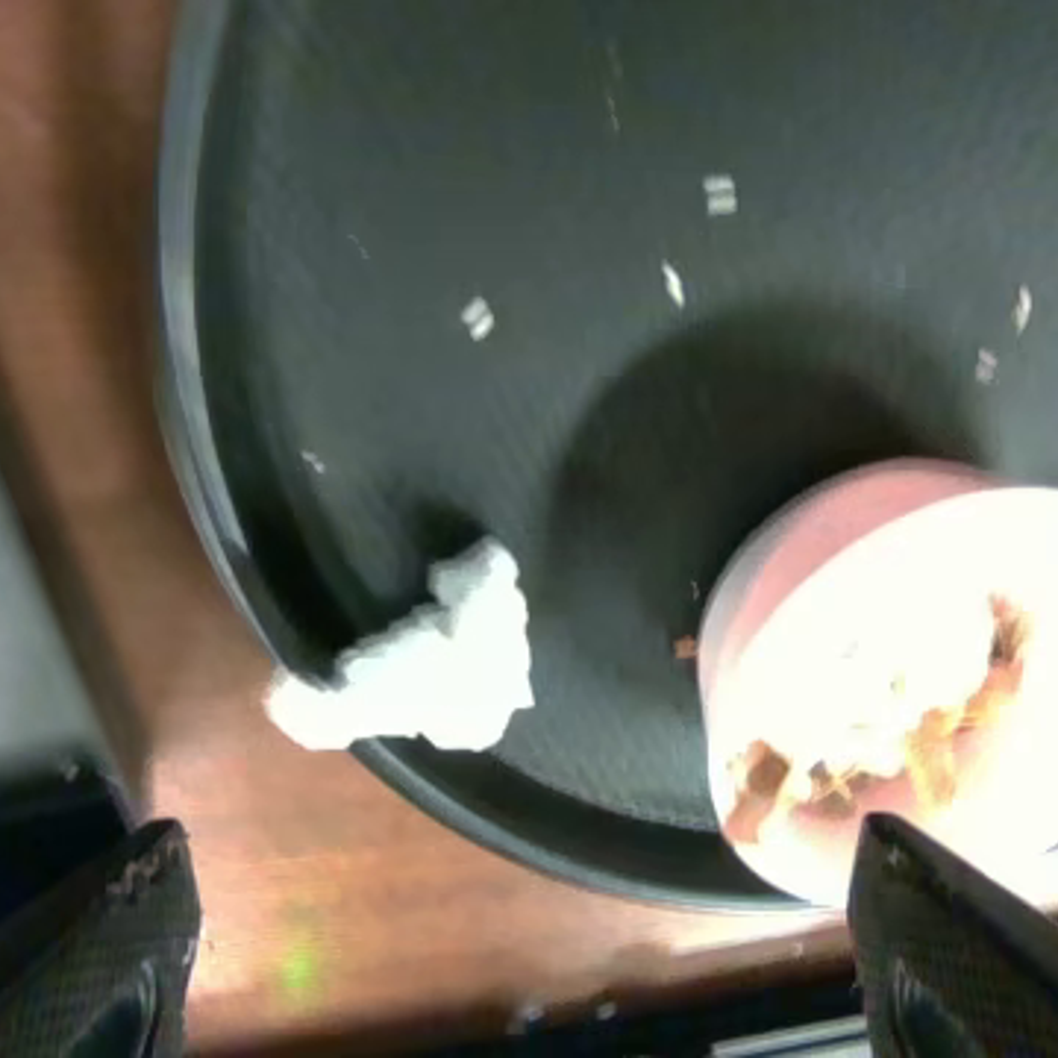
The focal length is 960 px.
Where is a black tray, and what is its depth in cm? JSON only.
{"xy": [442, 151], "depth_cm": 19.5}
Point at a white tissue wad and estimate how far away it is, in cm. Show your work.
Pixel: (433, 677)
Edge pixels: (328, 748), (524, 612)
Size in the image = sqrt((524 - 328)^2 + (748 - 612)^2) = 239 px
True size ≈ 5.7 cm
Depth = focal length * true size / size in the image = 960 * 5.7 / 239 = 22.9 cm
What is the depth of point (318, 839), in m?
0.276
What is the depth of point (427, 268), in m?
0.205
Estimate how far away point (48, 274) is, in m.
0.197
